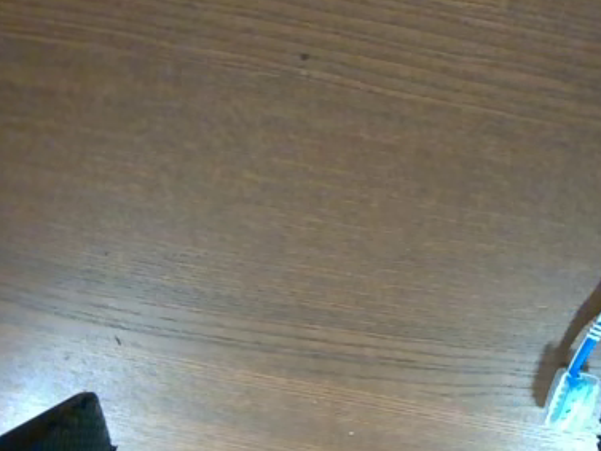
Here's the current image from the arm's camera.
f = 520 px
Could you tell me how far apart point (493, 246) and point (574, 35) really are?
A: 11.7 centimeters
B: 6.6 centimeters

A

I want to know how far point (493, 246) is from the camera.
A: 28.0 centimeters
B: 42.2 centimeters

A

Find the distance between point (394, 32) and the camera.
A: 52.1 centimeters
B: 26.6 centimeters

B

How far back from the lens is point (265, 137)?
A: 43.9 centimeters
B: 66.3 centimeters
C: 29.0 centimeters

C

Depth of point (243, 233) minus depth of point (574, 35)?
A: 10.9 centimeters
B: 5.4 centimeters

B

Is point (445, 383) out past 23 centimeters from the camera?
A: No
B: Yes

B

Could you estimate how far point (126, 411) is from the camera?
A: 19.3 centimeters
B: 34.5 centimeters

B

